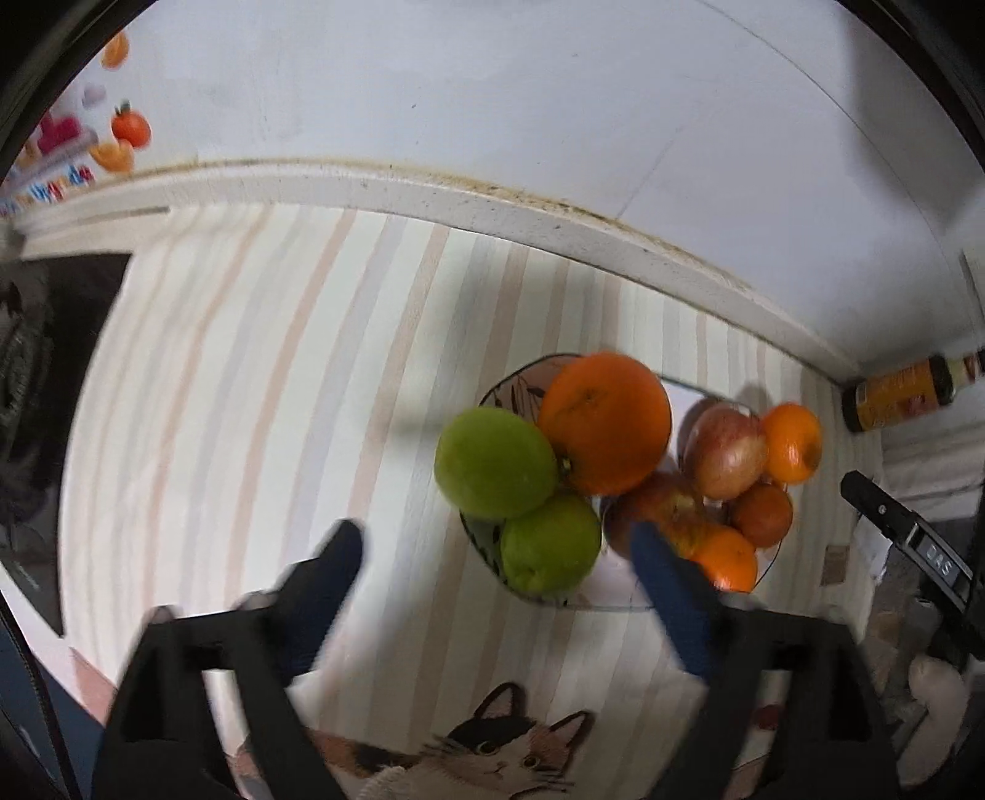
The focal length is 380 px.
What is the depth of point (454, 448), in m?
0.161
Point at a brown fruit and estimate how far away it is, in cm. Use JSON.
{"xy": [726, 451], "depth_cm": 20.1}
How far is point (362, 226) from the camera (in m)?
0.252
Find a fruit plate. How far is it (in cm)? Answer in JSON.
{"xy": [610, 587], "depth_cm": 21.3}
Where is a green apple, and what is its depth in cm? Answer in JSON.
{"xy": [548, 548], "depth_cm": 17.2}
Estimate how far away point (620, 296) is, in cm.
27.9
